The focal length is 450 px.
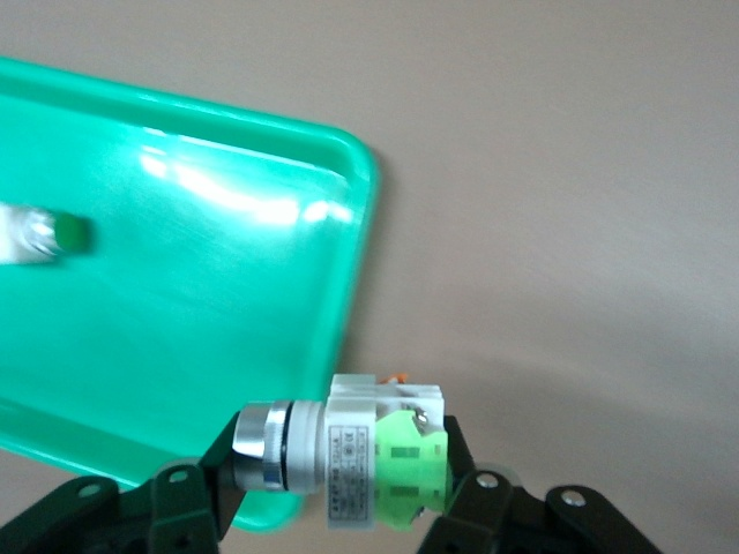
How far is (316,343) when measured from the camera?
26.7cm

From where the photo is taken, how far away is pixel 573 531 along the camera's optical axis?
9.6 centimetres

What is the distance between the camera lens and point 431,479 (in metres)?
0.121

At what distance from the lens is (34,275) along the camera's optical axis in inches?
12.20

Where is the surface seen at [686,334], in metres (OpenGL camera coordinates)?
(0.185, -0.031, -0.261)

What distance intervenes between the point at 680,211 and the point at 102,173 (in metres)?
0.363

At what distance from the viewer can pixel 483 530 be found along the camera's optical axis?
0.088 m

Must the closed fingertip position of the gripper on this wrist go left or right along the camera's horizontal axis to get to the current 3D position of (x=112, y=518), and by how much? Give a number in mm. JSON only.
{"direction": "left", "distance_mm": 50}

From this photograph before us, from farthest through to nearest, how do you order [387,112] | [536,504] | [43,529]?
[387,112]
[536,504]
[43,529]

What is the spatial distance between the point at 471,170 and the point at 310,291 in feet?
0.407

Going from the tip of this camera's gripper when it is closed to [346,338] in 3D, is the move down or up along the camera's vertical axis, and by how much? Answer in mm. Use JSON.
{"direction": "up", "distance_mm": 26}

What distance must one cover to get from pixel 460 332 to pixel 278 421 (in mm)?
170

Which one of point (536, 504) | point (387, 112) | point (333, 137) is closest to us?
point (536, 504)

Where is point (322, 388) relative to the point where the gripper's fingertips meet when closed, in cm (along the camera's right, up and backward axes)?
(-2.0, -0.2, -10.6)

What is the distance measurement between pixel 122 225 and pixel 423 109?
0.691 feet

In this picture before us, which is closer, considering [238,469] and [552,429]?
[238,469]

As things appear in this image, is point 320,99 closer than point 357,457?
No

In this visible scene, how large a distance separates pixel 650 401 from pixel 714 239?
0.332ft

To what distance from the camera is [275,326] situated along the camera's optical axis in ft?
0.948

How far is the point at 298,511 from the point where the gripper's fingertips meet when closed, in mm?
169

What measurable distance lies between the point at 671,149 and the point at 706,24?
6.9cm

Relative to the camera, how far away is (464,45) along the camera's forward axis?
0.866 feet

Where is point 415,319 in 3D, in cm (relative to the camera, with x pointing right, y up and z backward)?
(2.6, -2.3, -28.0)

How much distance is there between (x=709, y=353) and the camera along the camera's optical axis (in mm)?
261

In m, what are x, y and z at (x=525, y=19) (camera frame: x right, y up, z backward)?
(0.089, 0.154, -0.259)

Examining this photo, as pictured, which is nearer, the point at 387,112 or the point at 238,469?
the point at 238,469

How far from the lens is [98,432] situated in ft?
1.014
